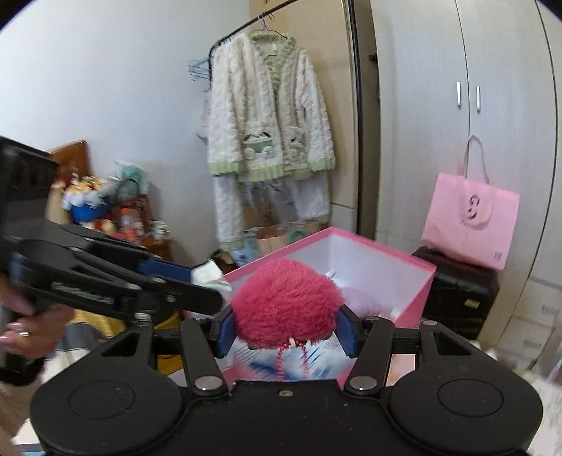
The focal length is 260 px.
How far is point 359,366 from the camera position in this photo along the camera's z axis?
6.4 centimetres

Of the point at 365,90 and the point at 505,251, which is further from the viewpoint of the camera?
the point at 365,90

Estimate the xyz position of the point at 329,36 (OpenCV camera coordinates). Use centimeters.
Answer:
(20.7, -99.4, 91.2)

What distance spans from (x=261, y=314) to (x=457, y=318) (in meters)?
0.839

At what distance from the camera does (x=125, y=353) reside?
70 millimetres

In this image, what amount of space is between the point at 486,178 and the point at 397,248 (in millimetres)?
479

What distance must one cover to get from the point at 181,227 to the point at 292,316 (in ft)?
4.960

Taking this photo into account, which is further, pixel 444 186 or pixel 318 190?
pixel 318 190

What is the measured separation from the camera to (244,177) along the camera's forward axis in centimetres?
98.5

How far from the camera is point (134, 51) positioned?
916 millimetres

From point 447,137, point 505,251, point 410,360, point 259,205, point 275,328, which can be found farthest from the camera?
point 259,205

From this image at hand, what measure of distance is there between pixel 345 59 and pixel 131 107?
1.091 meters

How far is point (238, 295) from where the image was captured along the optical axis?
134mm

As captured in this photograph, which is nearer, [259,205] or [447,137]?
[447,137]

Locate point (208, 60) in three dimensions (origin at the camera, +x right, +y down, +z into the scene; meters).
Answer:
(-0.388, -0.957, 1.032)

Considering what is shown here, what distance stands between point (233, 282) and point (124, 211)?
979mm

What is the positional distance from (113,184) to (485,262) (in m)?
1.548

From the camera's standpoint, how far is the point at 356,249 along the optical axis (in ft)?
1.404

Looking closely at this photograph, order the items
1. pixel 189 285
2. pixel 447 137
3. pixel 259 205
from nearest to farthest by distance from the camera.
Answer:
pixel 189 285, pixel 447 137, pixel 259 205

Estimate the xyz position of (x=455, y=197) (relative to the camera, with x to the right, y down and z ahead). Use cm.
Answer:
(56.1, -16.9, 72.1)

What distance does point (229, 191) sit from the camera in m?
1.011

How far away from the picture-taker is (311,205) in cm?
127.9

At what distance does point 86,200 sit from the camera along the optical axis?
891 millimetres
